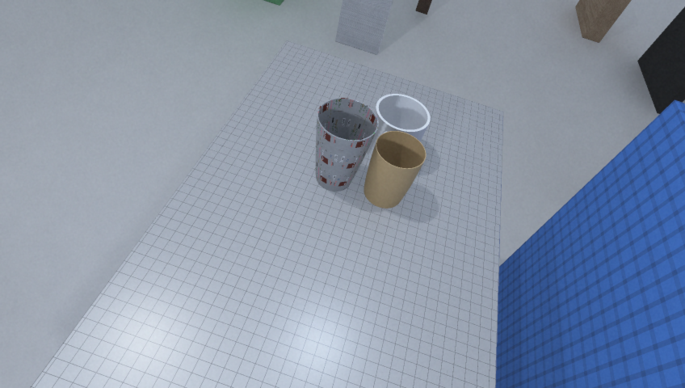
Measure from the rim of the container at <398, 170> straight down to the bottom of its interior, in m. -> 0.109 m.
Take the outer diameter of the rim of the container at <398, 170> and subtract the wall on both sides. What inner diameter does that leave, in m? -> 0.079 m.
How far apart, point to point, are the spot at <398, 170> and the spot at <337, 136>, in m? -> 0.140 m.
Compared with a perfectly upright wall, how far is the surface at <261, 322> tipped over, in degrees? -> 90 degrees.
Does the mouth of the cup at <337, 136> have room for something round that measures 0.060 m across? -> Yes.
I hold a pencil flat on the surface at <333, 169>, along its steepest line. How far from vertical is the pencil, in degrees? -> 7 degrees.
